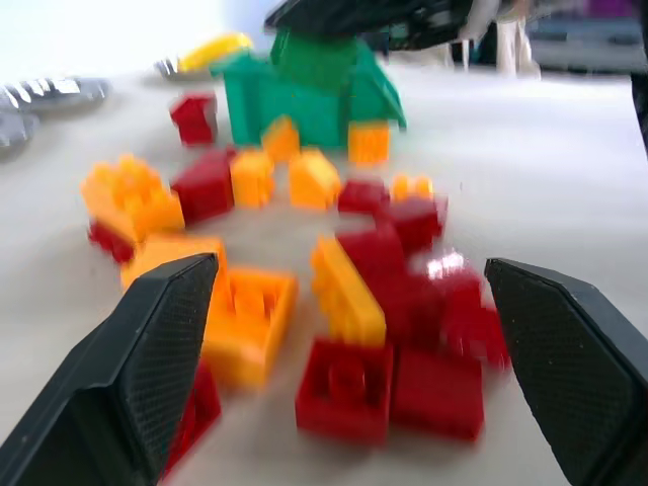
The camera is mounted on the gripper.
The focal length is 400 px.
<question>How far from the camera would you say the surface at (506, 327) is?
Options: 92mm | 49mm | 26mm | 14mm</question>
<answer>92mm</answer>
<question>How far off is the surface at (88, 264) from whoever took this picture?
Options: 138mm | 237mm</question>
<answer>237mm</answer>
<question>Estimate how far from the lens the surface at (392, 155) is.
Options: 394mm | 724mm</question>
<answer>394mm</answer>
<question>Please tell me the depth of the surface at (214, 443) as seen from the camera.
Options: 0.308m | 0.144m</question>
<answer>0.144m</answer>
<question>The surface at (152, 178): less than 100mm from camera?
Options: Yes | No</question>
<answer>No</answer>
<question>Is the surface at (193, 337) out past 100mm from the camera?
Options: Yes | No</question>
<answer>No</answer>
